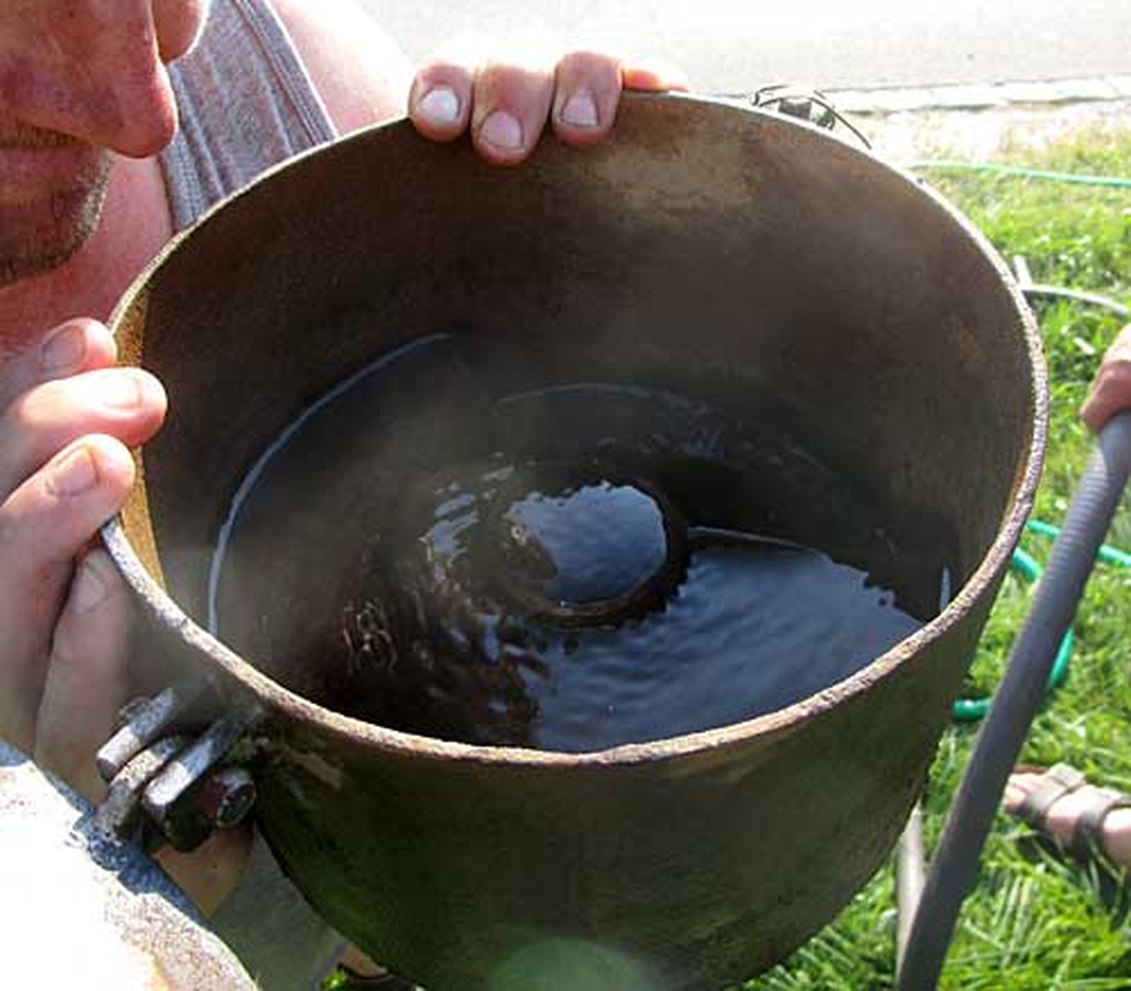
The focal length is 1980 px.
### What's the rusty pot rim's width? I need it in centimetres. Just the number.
25.5

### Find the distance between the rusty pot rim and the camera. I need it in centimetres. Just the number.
55.0

